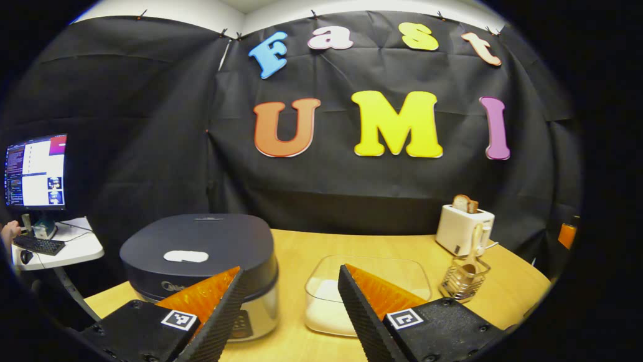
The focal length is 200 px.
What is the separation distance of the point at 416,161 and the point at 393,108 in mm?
237

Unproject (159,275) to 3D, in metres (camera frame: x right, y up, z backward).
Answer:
(-0.161, -0.110, -0.127)

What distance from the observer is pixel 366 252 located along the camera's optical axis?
0.579m

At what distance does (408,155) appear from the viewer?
2.187 feet

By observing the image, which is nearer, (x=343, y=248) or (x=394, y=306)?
(x=394, y=306)

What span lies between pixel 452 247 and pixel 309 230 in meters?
0.562

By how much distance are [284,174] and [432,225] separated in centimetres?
64.4

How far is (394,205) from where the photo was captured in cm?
70.7

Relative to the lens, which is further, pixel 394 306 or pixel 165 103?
pixel 165 103

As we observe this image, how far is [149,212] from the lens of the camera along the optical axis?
0.627 m

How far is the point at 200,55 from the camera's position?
0.733 metres

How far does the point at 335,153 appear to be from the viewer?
2.435ft

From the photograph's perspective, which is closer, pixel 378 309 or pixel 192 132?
pixel 378 309

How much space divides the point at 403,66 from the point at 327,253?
84.4 cm

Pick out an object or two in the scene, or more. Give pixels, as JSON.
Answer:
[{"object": "desk", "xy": [297, 359]}]

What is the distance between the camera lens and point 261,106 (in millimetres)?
824

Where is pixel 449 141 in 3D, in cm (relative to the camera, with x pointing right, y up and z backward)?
(47.3, 16.3, -60.5)

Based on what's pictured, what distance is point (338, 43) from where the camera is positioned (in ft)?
2.312
